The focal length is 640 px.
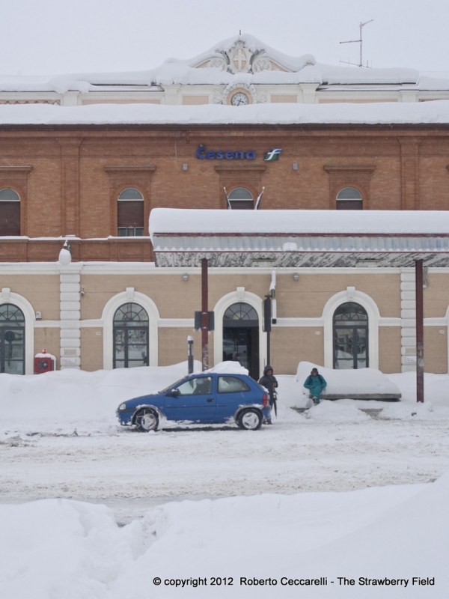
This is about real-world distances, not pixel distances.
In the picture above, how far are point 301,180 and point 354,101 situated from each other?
1380 cm

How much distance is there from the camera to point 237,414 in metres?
14.5

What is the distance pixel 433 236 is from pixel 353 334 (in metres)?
6.45

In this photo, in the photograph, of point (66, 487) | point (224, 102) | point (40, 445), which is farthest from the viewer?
point (224, 102)

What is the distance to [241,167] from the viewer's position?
22.8 meters

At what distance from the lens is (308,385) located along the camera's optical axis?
1823cm

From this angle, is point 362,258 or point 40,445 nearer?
point 40,445

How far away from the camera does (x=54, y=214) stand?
2256 centimetres

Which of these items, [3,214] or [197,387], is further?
[3,214]

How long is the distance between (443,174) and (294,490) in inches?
691

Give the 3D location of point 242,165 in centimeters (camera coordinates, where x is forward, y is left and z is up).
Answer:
(2284, -66, 478)

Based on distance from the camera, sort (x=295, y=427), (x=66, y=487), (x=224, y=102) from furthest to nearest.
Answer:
(x=224, y=102) > (x=295, y=427) > (x=66, y=487)

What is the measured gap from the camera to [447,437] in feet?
42.7

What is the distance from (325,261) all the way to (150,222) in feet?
21.1

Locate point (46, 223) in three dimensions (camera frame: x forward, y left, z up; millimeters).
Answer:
(22531, 6270, 2680)

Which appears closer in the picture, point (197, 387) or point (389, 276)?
point (197, 387)

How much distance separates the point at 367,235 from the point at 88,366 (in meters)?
10.7

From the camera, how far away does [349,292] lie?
22.1 metres

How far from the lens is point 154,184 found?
22734 mm

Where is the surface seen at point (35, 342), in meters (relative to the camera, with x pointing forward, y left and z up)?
(21.92, 6.49, -1.48)

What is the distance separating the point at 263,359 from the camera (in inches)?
864

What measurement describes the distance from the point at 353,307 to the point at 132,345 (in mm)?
7830

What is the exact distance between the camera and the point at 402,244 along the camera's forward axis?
16688mm
